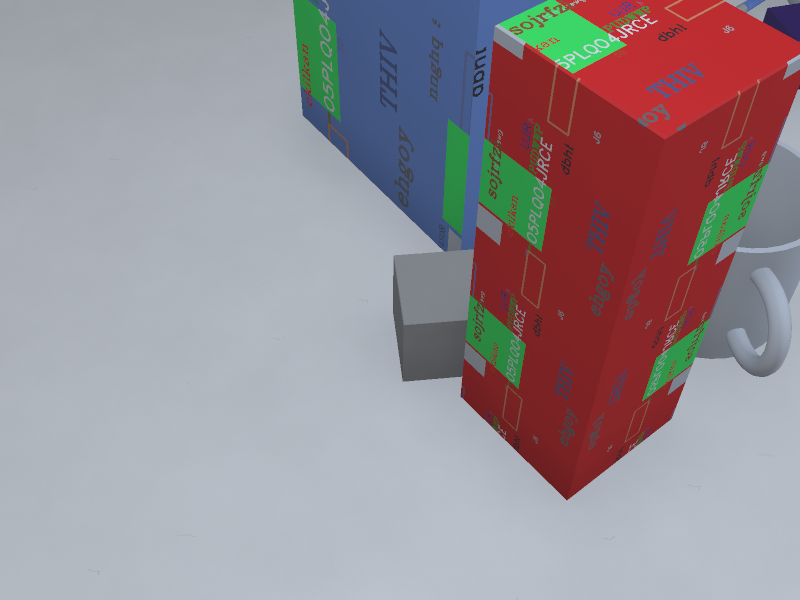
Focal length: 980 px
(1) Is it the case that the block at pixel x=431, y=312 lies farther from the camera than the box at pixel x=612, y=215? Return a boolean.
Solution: true
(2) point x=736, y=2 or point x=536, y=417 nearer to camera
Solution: point x=536, y=417
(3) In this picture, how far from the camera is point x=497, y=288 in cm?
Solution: around 40.6 cm
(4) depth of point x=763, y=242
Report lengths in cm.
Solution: around 53.2 cm
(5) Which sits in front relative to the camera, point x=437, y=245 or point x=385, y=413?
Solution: point x=385, y=413
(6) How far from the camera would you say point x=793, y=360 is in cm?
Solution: around 50.2 cm
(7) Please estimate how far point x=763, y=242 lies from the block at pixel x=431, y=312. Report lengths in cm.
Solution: around 19.9 cm
